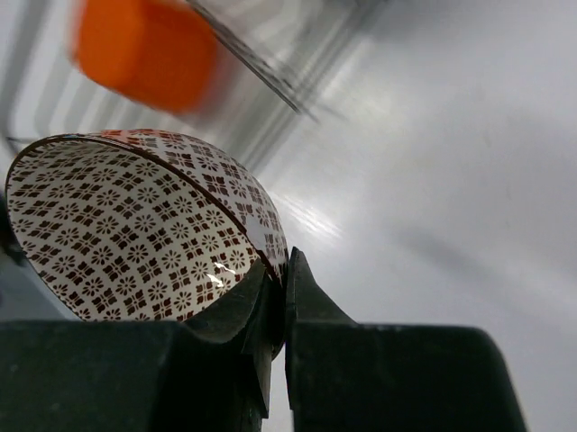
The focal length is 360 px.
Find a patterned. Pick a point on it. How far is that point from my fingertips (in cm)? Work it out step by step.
Where the fingertips would meet: at (282, 258), depth: about 14.9 cm
Patterned: at (127, 242), depth: about 17.5 cm
Forward = object depth - fingertip depth = 17.5 - 14.9 = 2.6 cm
Right of the fingertips: about -7.8 cm
Down from the fingertips: about -0.4 cm
Straight-line distance = sqrt(forward^2 + right^2 + down^2) = sqrt(2.6^2 + (-7.8)^2 + (-0.4)^2) = 8.2 cm
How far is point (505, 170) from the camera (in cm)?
25.3
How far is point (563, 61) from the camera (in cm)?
23.2
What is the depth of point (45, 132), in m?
0.496
